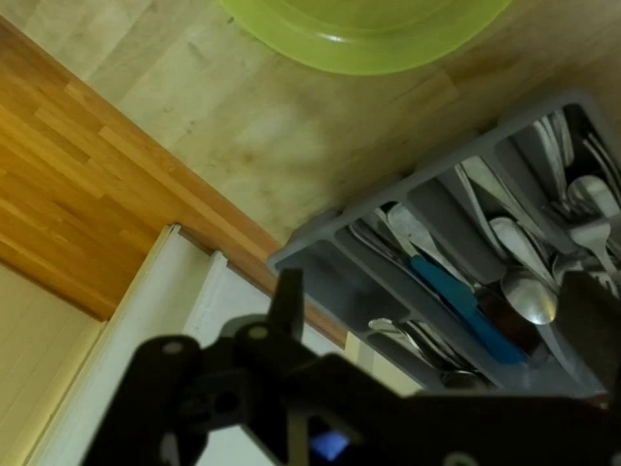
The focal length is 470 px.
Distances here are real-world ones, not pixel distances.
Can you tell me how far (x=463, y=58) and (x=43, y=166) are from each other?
1802 mm

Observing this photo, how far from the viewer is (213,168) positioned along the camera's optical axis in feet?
1.239

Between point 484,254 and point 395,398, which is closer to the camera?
point 395,398

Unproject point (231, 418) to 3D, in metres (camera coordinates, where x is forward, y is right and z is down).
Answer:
(0.116, -0.019, 0.045)

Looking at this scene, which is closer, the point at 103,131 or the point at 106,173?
the point at 103,131

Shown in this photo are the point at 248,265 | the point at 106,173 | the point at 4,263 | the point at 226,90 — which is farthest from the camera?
the point at 4,263

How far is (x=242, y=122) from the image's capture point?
341 mm

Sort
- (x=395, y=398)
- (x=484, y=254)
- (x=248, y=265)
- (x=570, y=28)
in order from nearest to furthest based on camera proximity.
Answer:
1. (x=395, y=398)
2. (x=570, y=28)
3. (x=484, y=254)
4. (x=248, y=265)

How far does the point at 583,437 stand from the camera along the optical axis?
3.19 inches

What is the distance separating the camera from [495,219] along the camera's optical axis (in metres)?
0.348

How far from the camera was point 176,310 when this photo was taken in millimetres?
1685

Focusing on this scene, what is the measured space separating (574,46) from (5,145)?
190.7cm

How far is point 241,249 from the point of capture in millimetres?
1830

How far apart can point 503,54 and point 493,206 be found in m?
0.115

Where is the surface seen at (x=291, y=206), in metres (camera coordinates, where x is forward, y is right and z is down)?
(0.389, -0.015, -0.022)

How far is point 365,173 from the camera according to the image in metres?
0.352

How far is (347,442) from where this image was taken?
0.082m

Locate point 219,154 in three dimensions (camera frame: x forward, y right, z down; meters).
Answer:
(0.366, -0.069, -0.060)

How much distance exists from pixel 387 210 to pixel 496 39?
130 millimetres

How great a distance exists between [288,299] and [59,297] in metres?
2.523

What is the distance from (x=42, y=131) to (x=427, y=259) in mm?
1637

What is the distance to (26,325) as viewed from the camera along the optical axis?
7.245ft

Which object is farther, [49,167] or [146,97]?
[49,167]
